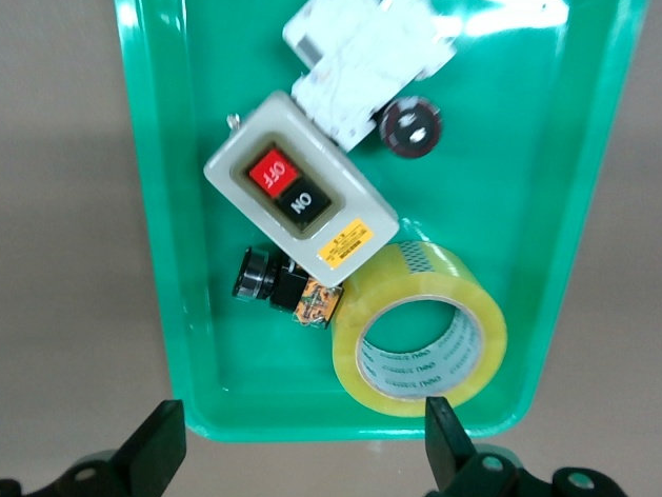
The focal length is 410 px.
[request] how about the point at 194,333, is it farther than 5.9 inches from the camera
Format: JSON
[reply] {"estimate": true}
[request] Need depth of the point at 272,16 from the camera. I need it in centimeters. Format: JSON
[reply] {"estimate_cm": 21.9}
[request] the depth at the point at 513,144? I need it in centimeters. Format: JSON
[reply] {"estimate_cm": 25.4}
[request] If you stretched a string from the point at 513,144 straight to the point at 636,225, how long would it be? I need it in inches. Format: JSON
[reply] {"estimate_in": 4.6}
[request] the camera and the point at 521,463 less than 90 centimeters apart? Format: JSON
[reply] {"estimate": true}
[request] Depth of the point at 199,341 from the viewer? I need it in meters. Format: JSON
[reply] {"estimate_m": 0.281}
